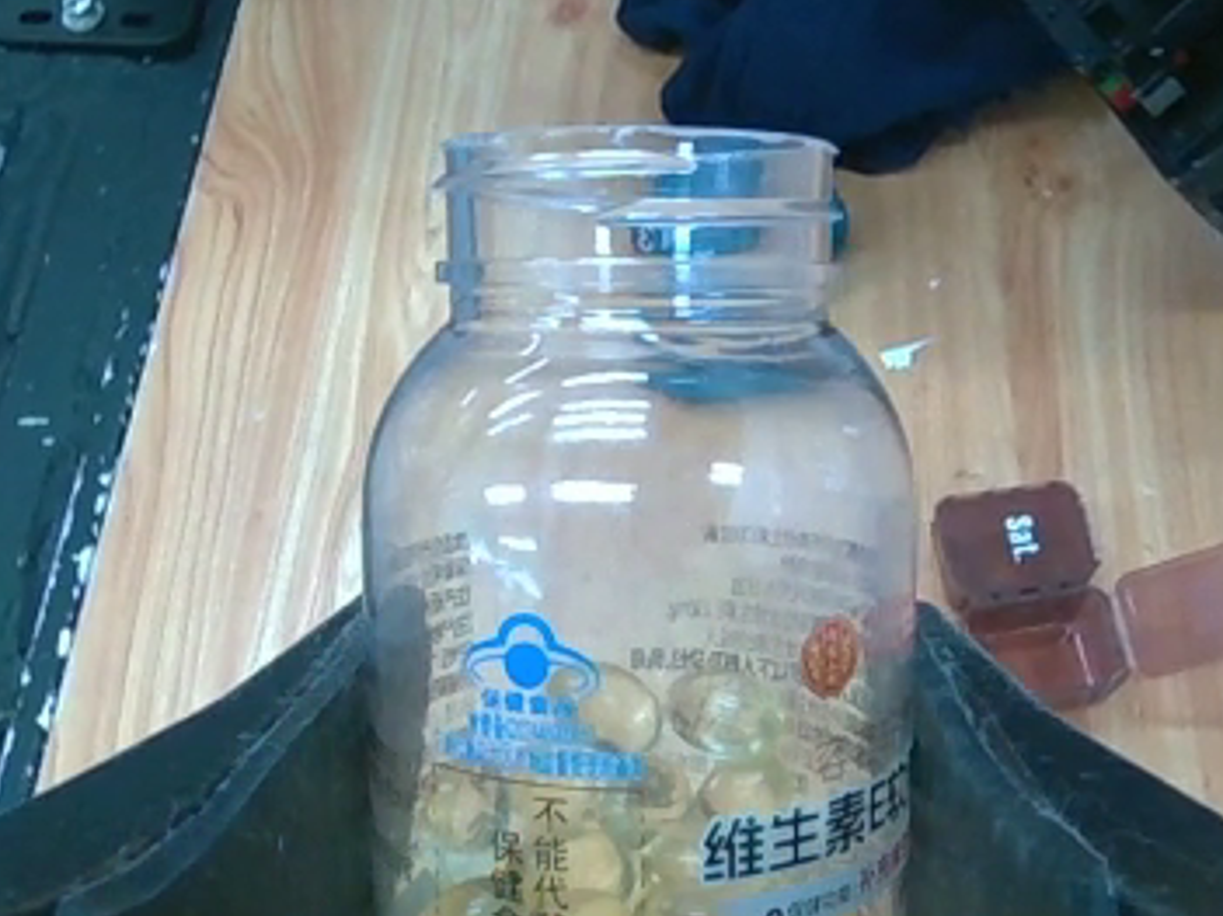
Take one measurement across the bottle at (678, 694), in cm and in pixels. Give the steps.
Real size ~ 4.5 cm
Edges: (374, 694), (904, 694)
Apparent size = 904 - 374 = 530 px
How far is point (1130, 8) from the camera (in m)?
0.321
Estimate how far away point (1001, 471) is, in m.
0.386
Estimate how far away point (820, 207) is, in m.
0.115
